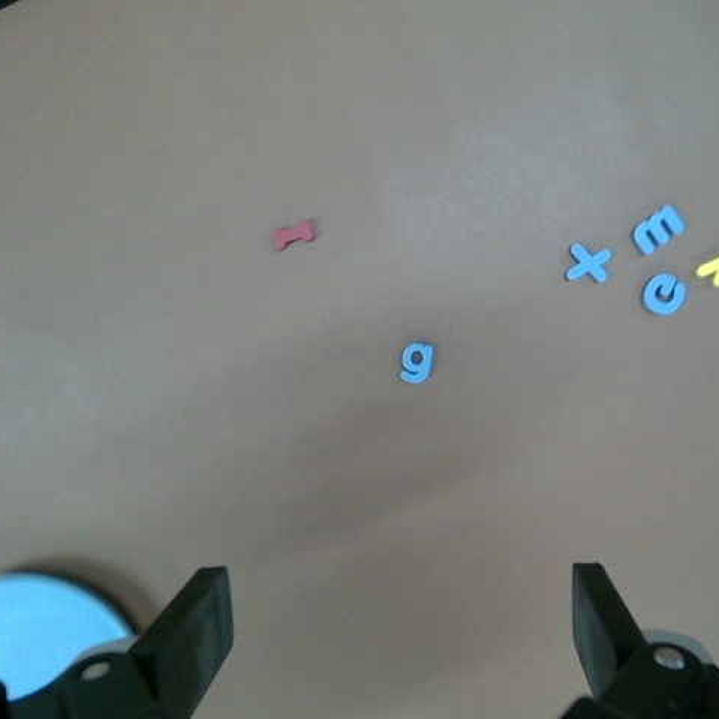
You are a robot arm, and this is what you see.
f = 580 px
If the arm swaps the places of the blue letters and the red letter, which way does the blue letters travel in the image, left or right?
Left
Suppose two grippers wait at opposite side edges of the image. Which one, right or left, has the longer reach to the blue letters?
Left
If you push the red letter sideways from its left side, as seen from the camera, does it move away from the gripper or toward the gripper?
Toward the gripper
